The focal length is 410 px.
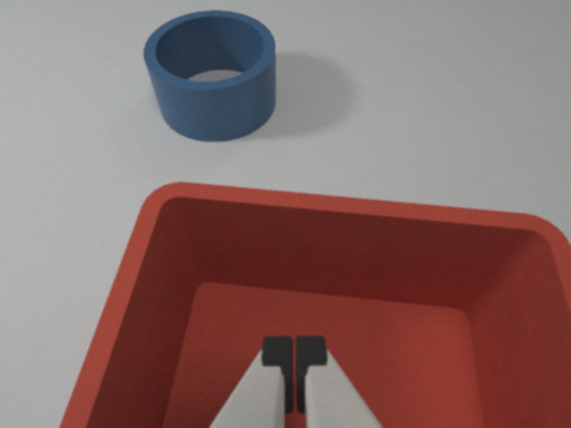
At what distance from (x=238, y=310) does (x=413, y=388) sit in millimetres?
99

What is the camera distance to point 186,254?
0.676 ft

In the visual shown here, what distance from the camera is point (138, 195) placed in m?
0.277

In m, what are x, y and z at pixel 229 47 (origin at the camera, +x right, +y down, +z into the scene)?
(-0.045, -0.134, 0.333)

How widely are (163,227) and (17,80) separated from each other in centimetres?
26.7

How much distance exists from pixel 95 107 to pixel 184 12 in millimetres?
144

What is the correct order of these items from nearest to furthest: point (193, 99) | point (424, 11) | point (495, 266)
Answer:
point (495, 266) → point (193, 99) → point (424, 11)

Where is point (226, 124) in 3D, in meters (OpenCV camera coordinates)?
(-0.041, -0.063, 0.292)

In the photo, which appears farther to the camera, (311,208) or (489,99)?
(489,99)

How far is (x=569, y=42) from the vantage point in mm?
378

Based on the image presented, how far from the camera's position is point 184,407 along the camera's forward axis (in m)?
0.202

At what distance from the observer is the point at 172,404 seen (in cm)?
20.3

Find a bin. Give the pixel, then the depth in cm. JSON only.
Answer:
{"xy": [347, 278], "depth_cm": 21.5}

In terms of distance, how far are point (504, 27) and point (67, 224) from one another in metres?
0.412

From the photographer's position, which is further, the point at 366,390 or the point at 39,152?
the point at 39,152

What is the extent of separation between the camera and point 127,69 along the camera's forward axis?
0.351 metres

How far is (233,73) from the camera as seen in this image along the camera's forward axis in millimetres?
350

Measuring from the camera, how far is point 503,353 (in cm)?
18.6
